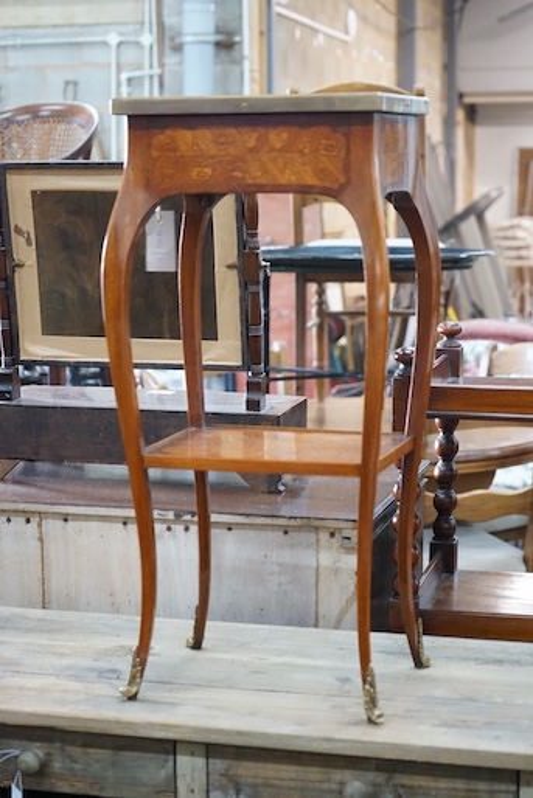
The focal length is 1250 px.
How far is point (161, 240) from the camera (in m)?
2.652
